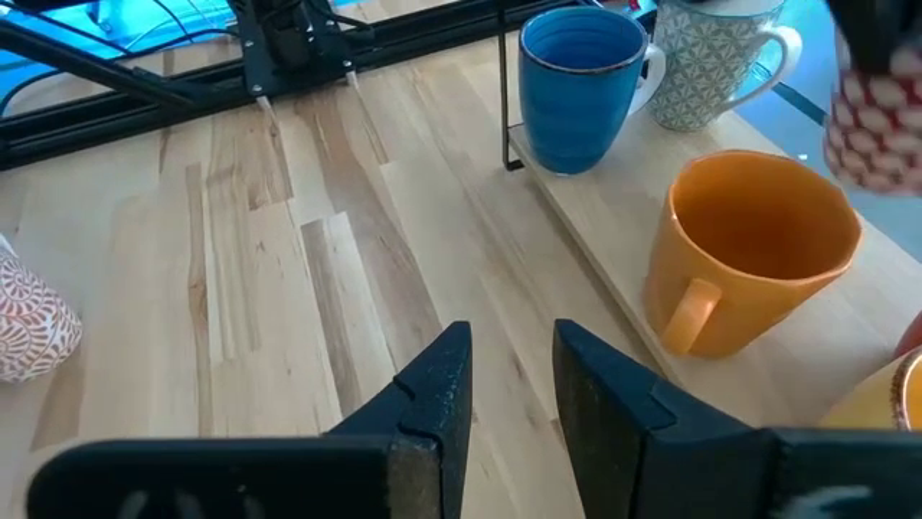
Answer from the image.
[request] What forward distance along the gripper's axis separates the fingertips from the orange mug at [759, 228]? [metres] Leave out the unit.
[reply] 0.167
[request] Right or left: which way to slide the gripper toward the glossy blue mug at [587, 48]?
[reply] right
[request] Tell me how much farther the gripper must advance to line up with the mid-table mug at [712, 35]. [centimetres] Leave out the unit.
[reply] 26.4
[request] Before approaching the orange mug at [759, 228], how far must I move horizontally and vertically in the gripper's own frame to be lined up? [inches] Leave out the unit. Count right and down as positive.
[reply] [6.3, 0.9]
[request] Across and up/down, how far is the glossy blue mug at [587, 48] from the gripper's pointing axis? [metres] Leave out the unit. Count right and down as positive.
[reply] [0.078, -0.082]
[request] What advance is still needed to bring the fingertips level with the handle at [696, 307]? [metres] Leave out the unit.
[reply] 0.099
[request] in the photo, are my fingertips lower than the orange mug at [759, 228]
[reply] yes
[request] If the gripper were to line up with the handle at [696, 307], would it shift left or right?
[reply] right
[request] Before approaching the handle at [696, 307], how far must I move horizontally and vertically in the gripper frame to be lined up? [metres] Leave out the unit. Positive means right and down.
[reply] [0.095, 0.041]
